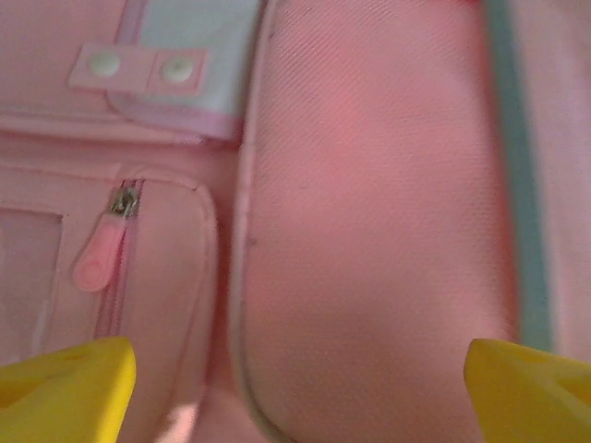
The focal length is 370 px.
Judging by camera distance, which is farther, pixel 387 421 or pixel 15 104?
pixel 15 104

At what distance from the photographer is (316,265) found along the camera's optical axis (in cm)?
12.9

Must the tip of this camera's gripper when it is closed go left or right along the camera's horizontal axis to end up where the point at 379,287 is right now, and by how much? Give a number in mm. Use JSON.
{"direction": "right", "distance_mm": 29}

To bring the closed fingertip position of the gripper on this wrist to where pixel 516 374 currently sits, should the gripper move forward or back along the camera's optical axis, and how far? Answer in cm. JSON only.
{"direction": "back", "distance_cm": 1.8}

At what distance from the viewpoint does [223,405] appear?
13.2 centimetres

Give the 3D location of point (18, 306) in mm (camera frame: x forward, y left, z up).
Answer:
(137, 104, -31)

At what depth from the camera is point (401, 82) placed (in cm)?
15.3

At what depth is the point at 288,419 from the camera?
11.9 cm

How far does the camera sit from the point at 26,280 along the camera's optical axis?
5.48 inches

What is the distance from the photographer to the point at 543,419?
0.223ft

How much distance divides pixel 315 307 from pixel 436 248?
0.049 m

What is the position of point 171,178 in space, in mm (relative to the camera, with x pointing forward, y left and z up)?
(148, 50, 18)

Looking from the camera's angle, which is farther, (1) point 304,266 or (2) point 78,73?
(2) point 78,73

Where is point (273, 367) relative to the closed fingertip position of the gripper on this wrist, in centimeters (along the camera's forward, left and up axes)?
(2.8, 0.8, -1.4)

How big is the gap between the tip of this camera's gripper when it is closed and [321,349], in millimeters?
30

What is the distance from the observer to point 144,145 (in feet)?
0.516

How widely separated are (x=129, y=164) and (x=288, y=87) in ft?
0.241

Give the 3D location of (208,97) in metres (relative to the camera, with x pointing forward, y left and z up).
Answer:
(0.160, 0.038, 0.055)

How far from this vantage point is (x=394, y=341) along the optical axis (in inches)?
4.83

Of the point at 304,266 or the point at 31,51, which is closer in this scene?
the point at 304,266

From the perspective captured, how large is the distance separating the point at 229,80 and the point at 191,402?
13.2cm

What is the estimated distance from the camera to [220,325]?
0.447 ft
